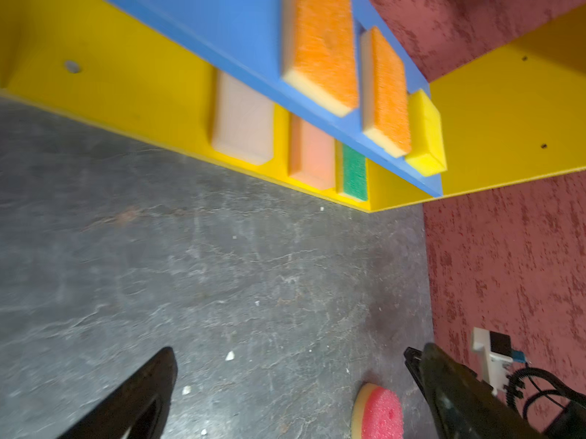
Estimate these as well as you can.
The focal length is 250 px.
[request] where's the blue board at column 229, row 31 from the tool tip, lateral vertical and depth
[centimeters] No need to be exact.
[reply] left by 4 cm, up by 12 cm, forward by 12 cm
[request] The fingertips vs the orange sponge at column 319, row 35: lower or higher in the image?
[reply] lower
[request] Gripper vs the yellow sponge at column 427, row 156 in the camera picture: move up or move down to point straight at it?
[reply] up
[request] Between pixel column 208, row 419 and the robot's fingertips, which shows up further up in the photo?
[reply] the robot's fingertips
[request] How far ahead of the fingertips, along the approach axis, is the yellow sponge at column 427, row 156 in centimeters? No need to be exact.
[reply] 24 cm
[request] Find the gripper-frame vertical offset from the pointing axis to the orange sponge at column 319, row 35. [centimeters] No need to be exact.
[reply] up by 12 cm
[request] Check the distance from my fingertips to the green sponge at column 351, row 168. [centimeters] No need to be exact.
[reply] 38 cm
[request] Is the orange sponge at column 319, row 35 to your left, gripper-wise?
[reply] no
